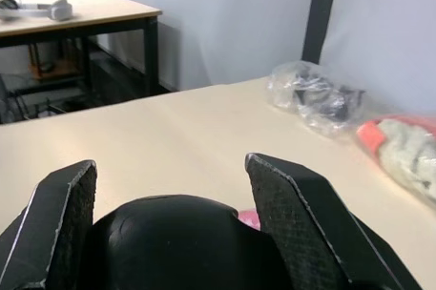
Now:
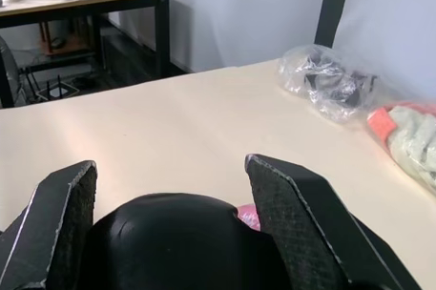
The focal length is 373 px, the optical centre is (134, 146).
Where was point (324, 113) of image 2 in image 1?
[314, 127]
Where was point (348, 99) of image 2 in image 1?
[338, 113]
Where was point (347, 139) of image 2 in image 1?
[339, 152]
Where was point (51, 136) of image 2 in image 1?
[40, 153]
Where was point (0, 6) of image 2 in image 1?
out of view
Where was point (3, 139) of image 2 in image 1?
out of view
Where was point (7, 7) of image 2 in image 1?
out of view
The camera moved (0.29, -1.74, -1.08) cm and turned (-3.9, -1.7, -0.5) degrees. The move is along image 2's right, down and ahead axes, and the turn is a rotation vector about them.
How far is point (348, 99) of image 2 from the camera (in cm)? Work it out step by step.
Match in image 1: (338, 113)
Lens distortion: small
Corrected for the turn = (338, 113) rotated by (3.9, 1.7, 0.5) degrees = (355, 88)
Parallax in y = 88 − 99 = -11 px
Pixels from centre = 88 − 146 = -58 px
Depth = (focal length × move down − pixels from centre × move ahead) / parallax = (373 × (-1.74) − (-58) × (-1.08)) / (-11) = (-649.02 − 62.64) / (-11) = -711.66 / (-11) = 64.7 cm
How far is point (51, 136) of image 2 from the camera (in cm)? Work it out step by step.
Match in image 1: (40, 153)
Lens distortion: small
Corrected for the turn = (40, 153) rotated by (3.9, 1.7, 0.5) degrees = (52, 127)
Parallax in y = 127 − 136 = -9 px, too small to triangulate
Estimated depth ≈ 67.4 cm
